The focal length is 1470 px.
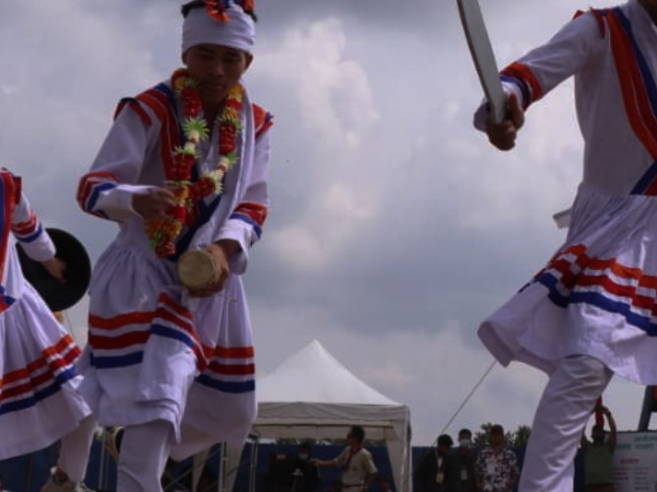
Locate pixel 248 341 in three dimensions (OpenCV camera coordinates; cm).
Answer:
(-33, 40, 614)

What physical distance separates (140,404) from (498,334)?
1.45 m

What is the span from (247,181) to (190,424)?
1.04 metres

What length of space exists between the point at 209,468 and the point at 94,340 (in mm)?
16597

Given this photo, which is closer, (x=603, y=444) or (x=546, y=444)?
(x=546, y=444)

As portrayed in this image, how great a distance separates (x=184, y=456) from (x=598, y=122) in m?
2.32

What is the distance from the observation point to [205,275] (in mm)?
5590

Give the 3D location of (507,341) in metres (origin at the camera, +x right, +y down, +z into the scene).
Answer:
(0.62, 0.33, 5.06)

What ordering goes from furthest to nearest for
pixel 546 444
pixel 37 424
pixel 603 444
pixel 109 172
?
pixel 603 444 > pixel 37 424 > pixel 109 172 > pixel 546 444

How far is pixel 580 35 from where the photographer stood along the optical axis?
17.4ft

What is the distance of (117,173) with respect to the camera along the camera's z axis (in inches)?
230

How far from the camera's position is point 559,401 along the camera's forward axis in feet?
16.2

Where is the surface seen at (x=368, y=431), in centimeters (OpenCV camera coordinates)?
(59, 275, 2171)

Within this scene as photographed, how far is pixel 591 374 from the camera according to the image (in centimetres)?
492

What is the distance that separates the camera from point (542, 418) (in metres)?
4.95

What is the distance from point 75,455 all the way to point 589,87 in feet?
10.3

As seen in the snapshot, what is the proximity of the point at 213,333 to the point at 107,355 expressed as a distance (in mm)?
455

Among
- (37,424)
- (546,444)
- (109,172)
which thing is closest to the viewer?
(546,444)

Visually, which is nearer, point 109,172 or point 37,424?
point 109,172

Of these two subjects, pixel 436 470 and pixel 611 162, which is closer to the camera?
pixel 611 162

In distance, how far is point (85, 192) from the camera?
19.0 feet

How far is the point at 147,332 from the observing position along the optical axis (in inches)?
227

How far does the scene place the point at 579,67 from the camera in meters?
5.31
